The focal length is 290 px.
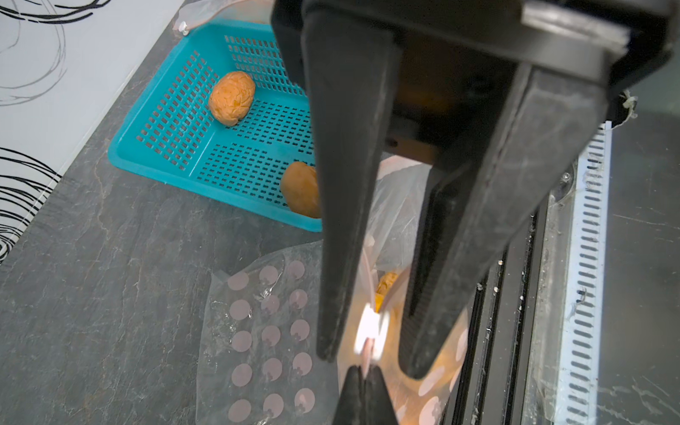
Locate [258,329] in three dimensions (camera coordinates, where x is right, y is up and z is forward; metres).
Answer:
(-0.106, -0.145, 0.381)

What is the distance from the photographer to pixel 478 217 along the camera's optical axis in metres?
0.065

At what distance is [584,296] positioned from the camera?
1.009 ft

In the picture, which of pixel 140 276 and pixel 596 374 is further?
pixel 140 276

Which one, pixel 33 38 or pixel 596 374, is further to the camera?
pixel 33 38

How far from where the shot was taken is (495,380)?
0.986 feet

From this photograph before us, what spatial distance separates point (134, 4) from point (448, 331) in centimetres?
82.4

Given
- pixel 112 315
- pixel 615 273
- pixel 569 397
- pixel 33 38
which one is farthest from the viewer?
pixel 33 38

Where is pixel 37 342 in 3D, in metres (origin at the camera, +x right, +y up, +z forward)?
(-0.439, -0.179, 0.448)

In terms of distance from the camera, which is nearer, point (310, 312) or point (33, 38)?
point (310, 312)

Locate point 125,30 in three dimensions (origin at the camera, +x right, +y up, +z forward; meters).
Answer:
(-0.423, 0.337, 0.623)

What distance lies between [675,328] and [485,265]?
0.406 meters

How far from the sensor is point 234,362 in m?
0.371

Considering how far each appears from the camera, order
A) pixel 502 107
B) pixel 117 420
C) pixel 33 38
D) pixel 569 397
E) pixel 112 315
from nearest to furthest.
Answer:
pixel 502 107, pixel 569 397, pixel 117 420, pixel 112 315, pixel 33 38

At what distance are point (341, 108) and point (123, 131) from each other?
1.542ft

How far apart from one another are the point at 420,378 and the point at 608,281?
375 mm

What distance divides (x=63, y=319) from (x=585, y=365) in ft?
2.294

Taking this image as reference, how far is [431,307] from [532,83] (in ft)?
0.175

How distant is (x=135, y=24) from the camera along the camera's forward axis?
638 mm

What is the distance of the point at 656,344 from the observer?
0.275 m

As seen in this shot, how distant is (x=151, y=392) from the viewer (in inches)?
15.01

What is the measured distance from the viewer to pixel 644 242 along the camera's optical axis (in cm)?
31.4

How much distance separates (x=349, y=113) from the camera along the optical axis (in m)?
0.065
